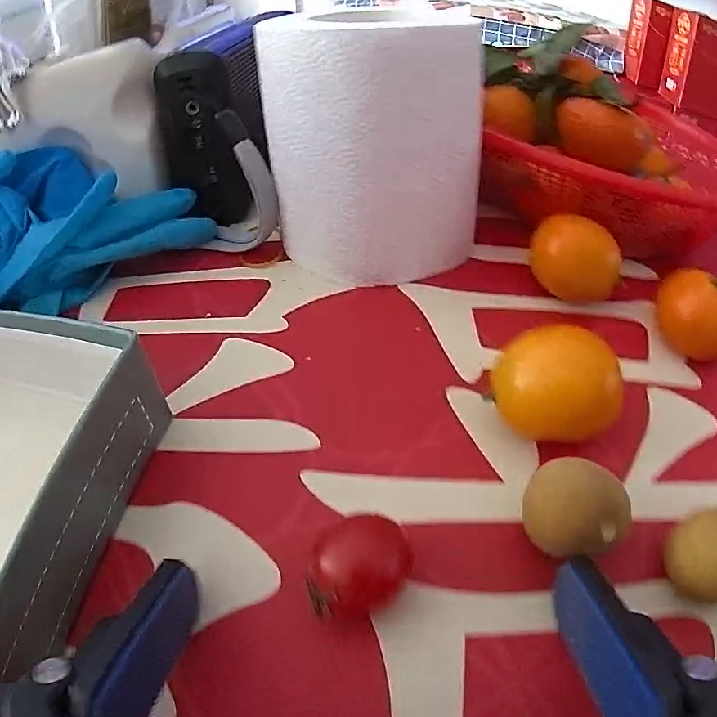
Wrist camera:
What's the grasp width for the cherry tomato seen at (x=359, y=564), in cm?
Approx. 2.3 centimetres.
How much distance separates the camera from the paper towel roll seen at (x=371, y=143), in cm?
Approx. 14.1 centimetres.
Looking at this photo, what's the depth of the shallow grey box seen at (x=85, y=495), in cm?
Approx. 11.0 centimetres.
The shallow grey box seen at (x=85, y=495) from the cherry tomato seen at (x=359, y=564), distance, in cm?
Approx. 7.0 centimetres.
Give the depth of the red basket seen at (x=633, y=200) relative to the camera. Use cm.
Approx. 15.7 centimetres.
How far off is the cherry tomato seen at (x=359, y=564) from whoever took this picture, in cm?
Approx. 10.4 centimetres.
